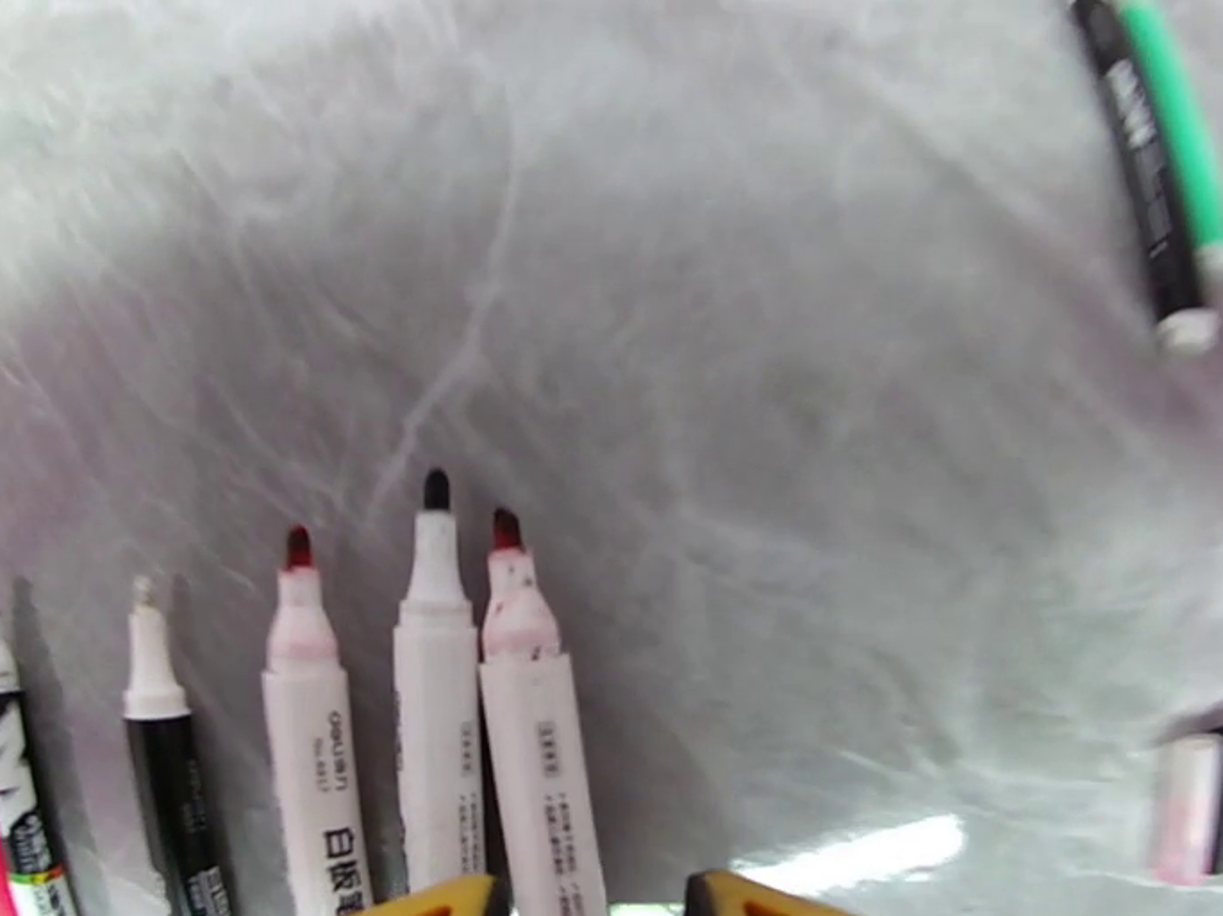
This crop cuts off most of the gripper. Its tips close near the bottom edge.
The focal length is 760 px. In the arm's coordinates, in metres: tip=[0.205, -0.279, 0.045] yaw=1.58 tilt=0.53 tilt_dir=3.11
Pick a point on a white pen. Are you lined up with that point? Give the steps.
White pen: at (527, 681)
Where the gripper would land: (607, 809)
Gap right in the picture ~ -0.014 m
Gap up in the picture ~ 0.026 m
Picture right, in the arm's axes = (cos(yaw), sin(yaw)) = (cos(1.58), sin(1.58)) = (-0.009, 1.000)
Picture up, in the arm's axes = (-sin(yaw), cos(yaw)) = (-1.000, -0.009)
Move = gap right * picture right + gap up * picture up = -0.014 * (-0.009, 1.000) + 0.026 * (-1.000, -0.009) = (-0.026, -0.014) m
New position = tip + move = (0.205, -0.279) + (-0.026, -0.014) = (0.179, -0.293) m
Distance to move = sqrt((-0.026)**2 + (-0.014)**2) = 0.030 m
Lined up (within 0.02 m)? 0.030 >= 0.02, so no
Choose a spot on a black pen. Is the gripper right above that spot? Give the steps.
Black pen: at (156, 707)
Where the gripper would land: (607, 809)
Gap right in the picture ~ -0.086 m
Gap up in the picture ~ 0.017 m
Picture right, in the arm's axes = (cos(yaw), sin(yaw)) = (cos(1.58), sin(1.58)) = (-0.009, 1.000)
Picture up, in the arm's axes = (-sin(yaw), cos(yaw)) = (-1.000, -0.009)
Move = gap right * picture right + gap up * picture up = -0.086 * (-0.009, 1.000) + 0.017 * (-1.000, -0.009) = (-0.016, -0.086) m
New position = tip + move = (0.205, -0.279) + (-0.016, -0.086) = (0.189, -0.365) m
Distance to move = sqrt((-0.016)**2 + (-0.086)**2) = 0.087 m
Lined up (within 0.02 m)? 0.087 >= 0.02, so no
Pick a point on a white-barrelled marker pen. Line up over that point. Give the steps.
White-barrelled marker pen: at (432, 640)
Where the gripper would land: (607, 809)
Gap right in the picture ~ -0.030 m
Gap up in the picture ~ 0.032 m
Picture right, in the arm's axes = (cos(yaw), sin(yaw)) = (cos(1.58), sin(1.58)) = (-0.009, 1.000)
Picture up, in the arm's axes = (-sin(yaw), cos(yaw)) = (-1.000, -0.009)
Move = gap right * picture right + gap up * picture up = -0.030 * (-0.009, 1.000) + 0.032 * (-1.000, -0.009) = (-0.032, -0.030) m
New position = tip + move = (0.205, -0.279) + (-0.032, -0.030) = (0.173, -0.309) m
Distance to move = sqrt((-0.032)**2 + (-0.030)**2) = 0.044 m
Lined up already (within 0.02 m)? 0.044 >= 0.02, so no
